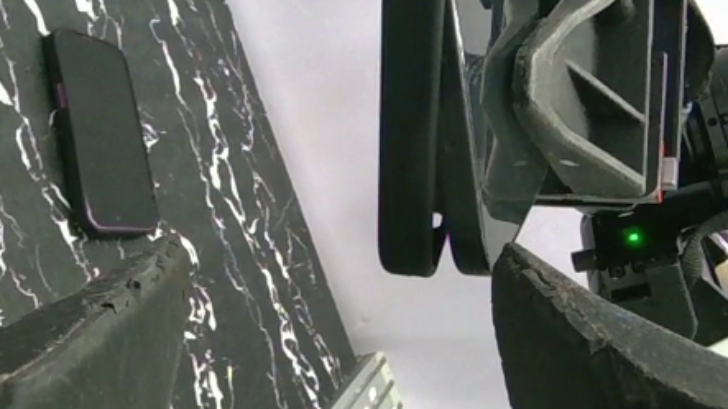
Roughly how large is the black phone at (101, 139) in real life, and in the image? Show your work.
Real span ~ 15.3 cm
Edge pixels: (82, 34), (119, 237)
Span in pixels = sqrt((119 - 82)**2 + (237 - 34)**2) = 206 px
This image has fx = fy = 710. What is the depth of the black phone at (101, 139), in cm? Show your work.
Distance from the camera = focal length * real span / span in pixels = 710 * 15.3 / 206 = 52.7 cm
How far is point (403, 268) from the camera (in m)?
0.155
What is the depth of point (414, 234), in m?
0.150
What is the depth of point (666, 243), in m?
0.318
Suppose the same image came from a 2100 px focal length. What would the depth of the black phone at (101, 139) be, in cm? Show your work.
Distance from the camera = focal length * real span / span in pixels = 2100 * 15.3 / 206 = 156.0 cm
